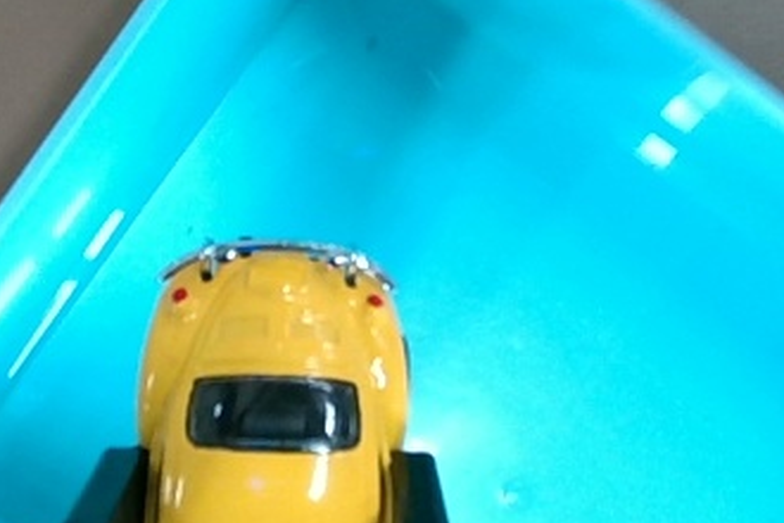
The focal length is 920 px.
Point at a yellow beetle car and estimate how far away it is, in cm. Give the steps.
Pixel: (272, 386)
Edges: (148, 486), (390, 494)
Apparent size = √((390 − 148)² + (494 − 486)²) = 242 px
Real size ≈ 3.8 cm
Distance from the camera = focal length × real size / apparent size = 920 × 3.8 / 242 = 14.4 cm
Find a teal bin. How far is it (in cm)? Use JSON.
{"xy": [721, 369], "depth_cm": 28.6}
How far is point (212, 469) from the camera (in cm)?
13.9
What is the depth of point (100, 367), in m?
0.293
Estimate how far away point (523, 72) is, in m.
0.284
